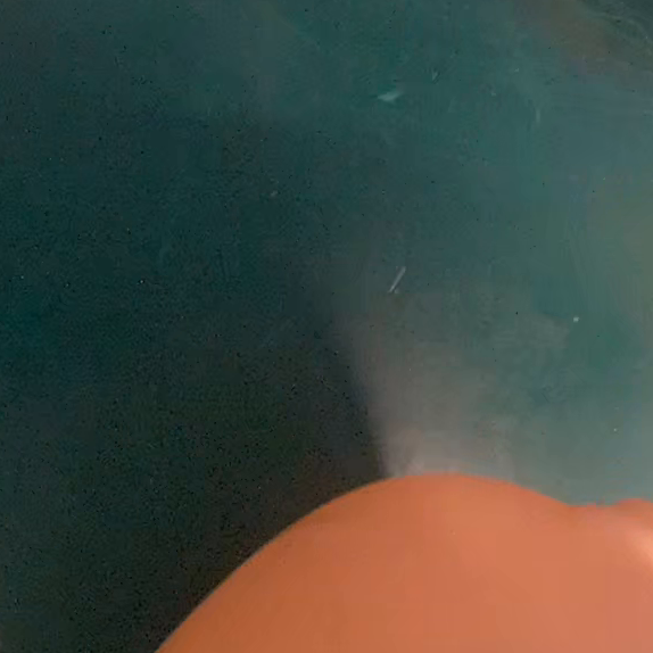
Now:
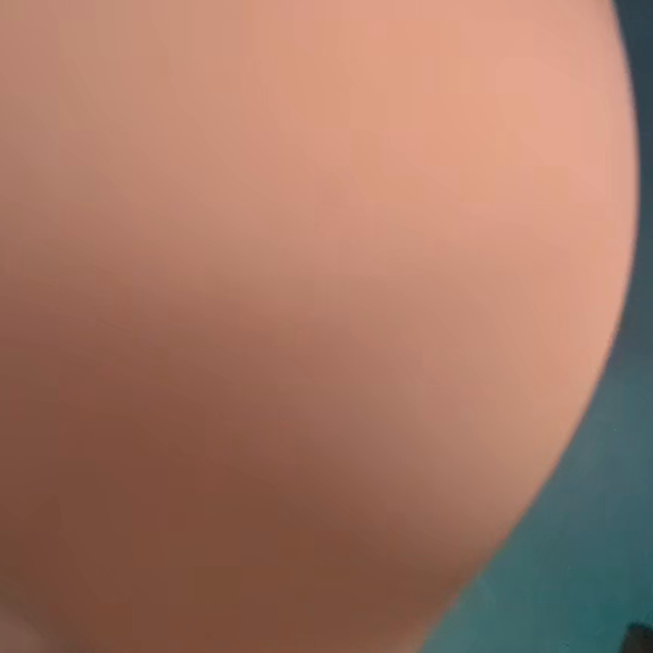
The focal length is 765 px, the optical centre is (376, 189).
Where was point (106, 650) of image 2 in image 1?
moved
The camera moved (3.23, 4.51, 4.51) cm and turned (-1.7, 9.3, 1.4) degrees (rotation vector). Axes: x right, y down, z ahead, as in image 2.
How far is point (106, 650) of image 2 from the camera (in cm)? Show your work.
Same point in image 1: it moved, so can't triangulate
Depth ~ 8.3 cm
